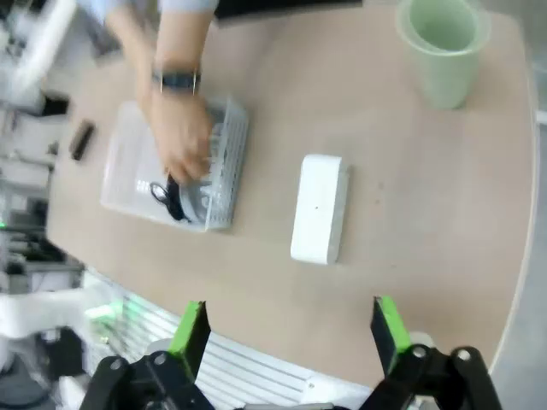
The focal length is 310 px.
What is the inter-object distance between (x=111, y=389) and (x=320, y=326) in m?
0.376

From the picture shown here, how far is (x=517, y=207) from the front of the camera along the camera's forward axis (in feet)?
1.033

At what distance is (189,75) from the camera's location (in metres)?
0.360

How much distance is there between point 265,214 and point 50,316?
0.689 m

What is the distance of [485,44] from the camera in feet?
1.090

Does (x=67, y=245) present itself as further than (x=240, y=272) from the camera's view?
Yes

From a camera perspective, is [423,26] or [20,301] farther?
[20,301]

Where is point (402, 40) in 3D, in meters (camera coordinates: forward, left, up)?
(0.391, -0.196, 0.262)

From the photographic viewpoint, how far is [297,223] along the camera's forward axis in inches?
14.80

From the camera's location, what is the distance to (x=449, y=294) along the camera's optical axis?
350 mm

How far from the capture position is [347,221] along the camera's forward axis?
41.9 cm

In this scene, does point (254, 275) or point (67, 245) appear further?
point (67, 245)

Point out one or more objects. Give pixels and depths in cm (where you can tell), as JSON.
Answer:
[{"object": "basket", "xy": [128, 166], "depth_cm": 59.6}, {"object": "cup", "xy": [444, 48]}, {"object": "box", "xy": [320, 208], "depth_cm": 36.5}]

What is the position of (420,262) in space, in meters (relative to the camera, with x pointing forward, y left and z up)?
(0.371, -0.192, -0.065)

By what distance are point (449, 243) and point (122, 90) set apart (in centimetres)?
78.5

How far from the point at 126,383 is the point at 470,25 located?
384 millimetres

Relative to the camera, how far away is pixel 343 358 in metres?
0.406

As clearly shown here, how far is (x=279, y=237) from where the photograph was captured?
1.517 feet
